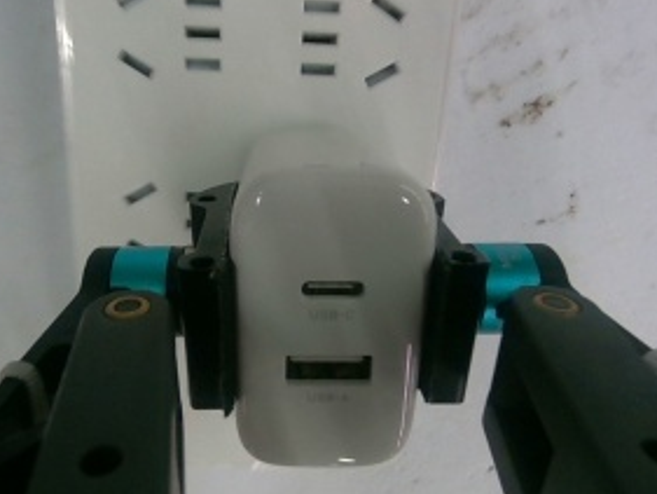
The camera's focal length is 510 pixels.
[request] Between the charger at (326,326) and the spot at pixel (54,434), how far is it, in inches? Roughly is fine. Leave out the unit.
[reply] 2
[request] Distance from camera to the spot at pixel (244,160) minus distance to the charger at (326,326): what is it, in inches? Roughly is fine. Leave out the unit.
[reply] 1
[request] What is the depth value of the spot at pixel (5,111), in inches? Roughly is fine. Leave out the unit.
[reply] 5
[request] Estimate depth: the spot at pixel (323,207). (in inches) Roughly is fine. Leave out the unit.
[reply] 3
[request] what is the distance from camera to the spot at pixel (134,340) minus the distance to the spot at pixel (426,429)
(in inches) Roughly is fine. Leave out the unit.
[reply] -5
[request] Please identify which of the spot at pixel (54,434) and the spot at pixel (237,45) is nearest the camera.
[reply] spot at pixel (54,434)
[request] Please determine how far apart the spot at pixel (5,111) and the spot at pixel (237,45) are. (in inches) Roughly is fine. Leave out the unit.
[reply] 3
